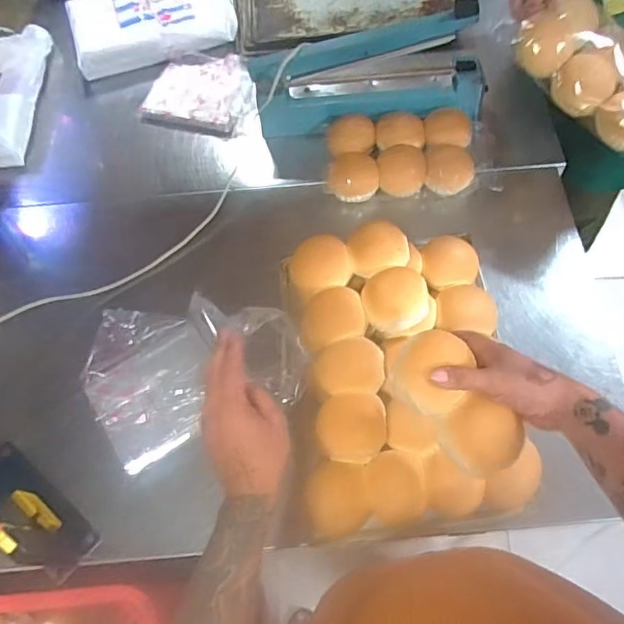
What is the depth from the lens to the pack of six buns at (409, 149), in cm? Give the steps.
Edges: (327, 173), (475, 162)
True span across the view ≈ 26.8 cm
Span in pixels = sqrt((475 - 327)^2 + (173 - 162)^2) = 148 px
Focal length ≈ 530 px
Depth = focal length * true span / span in pixels = 530 * 26.8 / 148 = 96.0 cm
